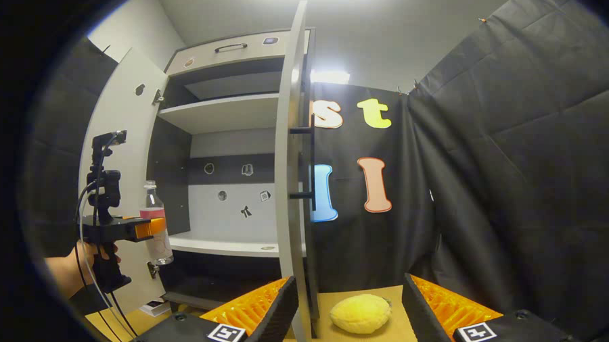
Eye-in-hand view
- What's nearer the camera in this picture, pixel x=429, y=318 or pixel x=488, y=129? Use a full sentence.
- Of pixel x=429, y=318 and pixel x=488, y=129, nearest the camera position is pixel x=429, y=318.
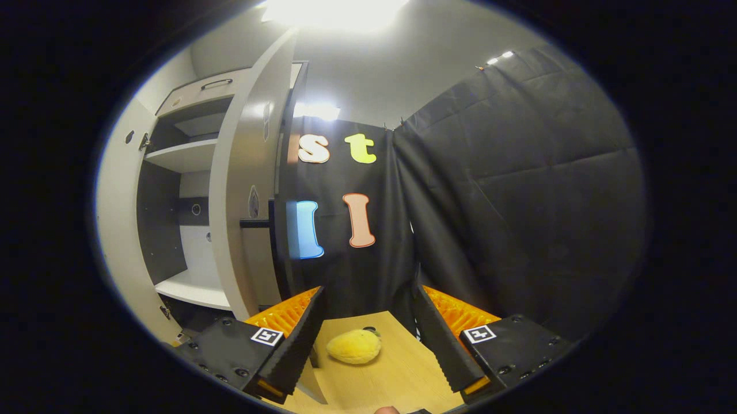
- What's nearer the camera in this picture, pixel x=364, y=74 or pixel x=394, y=193? Use a full sentence.
- Of pixel x=364, y=74 and pixel x=394, y=193, nearest the camera position is pixel x=394, y=193.
